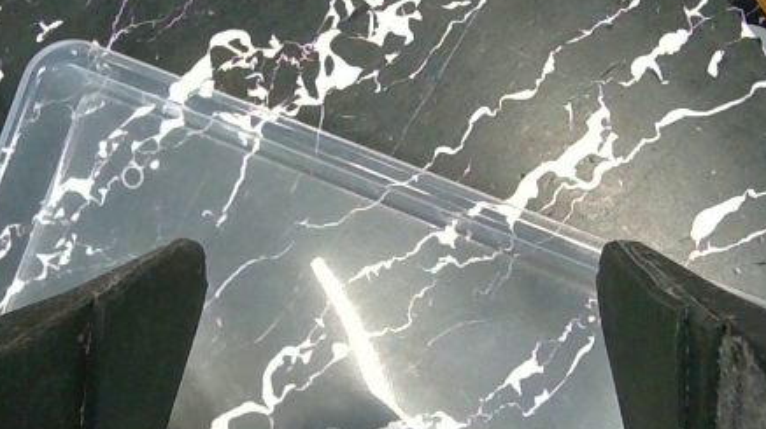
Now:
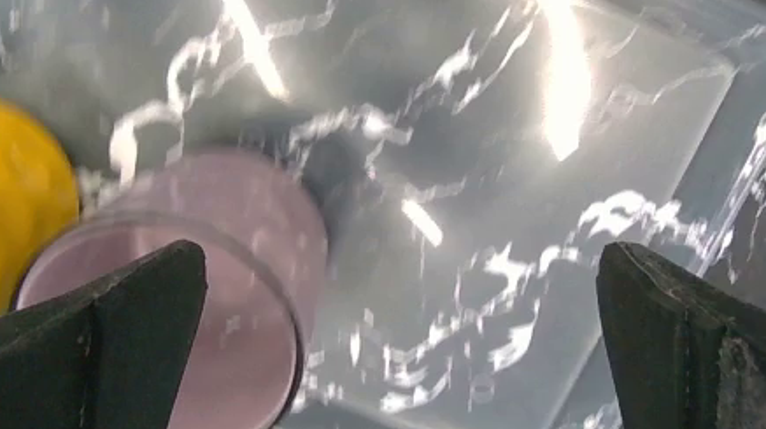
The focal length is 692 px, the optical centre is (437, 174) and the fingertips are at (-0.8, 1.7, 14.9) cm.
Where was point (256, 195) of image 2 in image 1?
out of view
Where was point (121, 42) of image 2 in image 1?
[229, 342]
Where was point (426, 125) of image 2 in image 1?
[498, 427]
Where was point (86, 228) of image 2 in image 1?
out of view
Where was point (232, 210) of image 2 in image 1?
out of view
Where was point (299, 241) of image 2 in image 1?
out of view
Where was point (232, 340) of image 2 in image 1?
out of view
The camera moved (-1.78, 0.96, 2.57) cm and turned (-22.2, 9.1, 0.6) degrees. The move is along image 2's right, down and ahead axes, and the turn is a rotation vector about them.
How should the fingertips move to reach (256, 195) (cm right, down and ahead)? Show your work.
In image 1: out of view, so can't triangulate
Depth ≈ 24.3 cm
Right of the camera = (x - centre x) · depth / focal length = (256 - 437) · 24.3 / 692 = -6.4 cm
Down from the camera = (y - centre y) · depth / focal length = (195 - 174) · 24.3 / 692 = 0.7 cm
From the fingertips = (right, down, depth) - fingertips = (-6.4, 0.7, 24.3) - (-0.8, 1.7, 14.9) = (-5.6, -1.0, 9.4) cm
Is that point where the fingertips would close? no
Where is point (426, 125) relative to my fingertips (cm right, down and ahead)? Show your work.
In image 1: (498, 427)
Lens distortion: small
With the camera's turn undone = (498, 427) rotated by (22.2, -9.1, -0.6) degrees = (387, 148)
Shift in x = 387 - 426 = -39 px
Pixels from centre = 387 - 437 = -50 px
Depth = (focal length · move right - pixels from centre · move ahead) / shift = (692 · (-1.78) - (-50) · 2.57) / (-39) = (-1231.76 - (-128.5)) / (-39) = -1103.26 / (-39) = 28.3 cm
Right of the camera = (x - centre x) · depth / focal length = (426 - 437) · 28.3 / 692 = -0.4 cm
Down from the camera = (y - centre y) · depth / focal length = (125 - 174) · 28.3 / 692 = -2.0 cm
From the fingertips = (right, down, depth) - fingertips = (-0.4, -2.0, 28.3) - (-0.8, 1.7, 14.9) = (0.4, -3.7, 13.4) cm
Is that point where the fingertips would close? no
